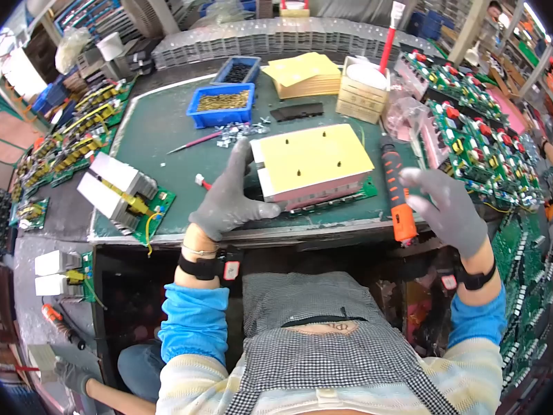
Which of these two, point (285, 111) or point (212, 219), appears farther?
point (285, 111)

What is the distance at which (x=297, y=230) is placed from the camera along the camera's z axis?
0.36 m

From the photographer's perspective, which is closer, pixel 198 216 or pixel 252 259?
pixel 198 216

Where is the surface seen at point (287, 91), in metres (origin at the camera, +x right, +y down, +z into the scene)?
(0.028, -0.283, 0.463)

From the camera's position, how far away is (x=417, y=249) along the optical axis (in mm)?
599

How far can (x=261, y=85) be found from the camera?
1.697 feet

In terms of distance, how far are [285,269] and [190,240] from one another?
0.34 metres

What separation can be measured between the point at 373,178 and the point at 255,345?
0.37 m

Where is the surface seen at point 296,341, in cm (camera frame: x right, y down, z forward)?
(2.7, 18.0, 24.2)

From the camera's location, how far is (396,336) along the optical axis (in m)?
0.23

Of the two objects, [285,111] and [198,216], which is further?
[285,111]

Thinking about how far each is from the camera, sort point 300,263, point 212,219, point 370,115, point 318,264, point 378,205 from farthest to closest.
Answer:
point 318,264, point 300,263, point 370,115, point 378,205, point 212,219

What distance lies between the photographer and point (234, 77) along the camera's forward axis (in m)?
0.50

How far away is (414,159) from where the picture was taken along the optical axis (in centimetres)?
41.1

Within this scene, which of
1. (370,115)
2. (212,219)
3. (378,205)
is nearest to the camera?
(212,219)

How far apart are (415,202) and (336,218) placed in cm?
15.4

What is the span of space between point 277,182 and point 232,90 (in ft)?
1.04

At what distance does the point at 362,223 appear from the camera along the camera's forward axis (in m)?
0.36

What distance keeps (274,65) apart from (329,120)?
20.5 cm

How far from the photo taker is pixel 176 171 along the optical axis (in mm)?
423

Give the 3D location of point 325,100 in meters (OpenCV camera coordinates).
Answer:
(0.125, -0.268, 0.479)

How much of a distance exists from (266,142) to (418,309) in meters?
0.83

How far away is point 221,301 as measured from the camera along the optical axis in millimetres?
310
